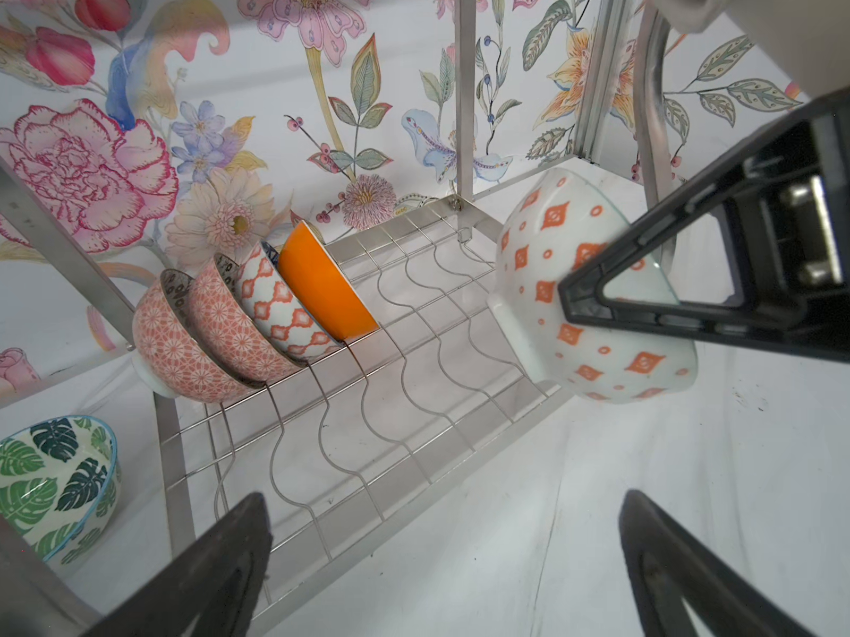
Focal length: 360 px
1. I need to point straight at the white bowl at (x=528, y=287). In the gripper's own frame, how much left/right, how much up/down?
It's 3.2 centimeters right and 3.3 centimeters up in the gripper's frame.
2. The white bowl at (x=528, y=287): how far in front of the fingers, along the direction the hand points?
6.5 centimeters more.
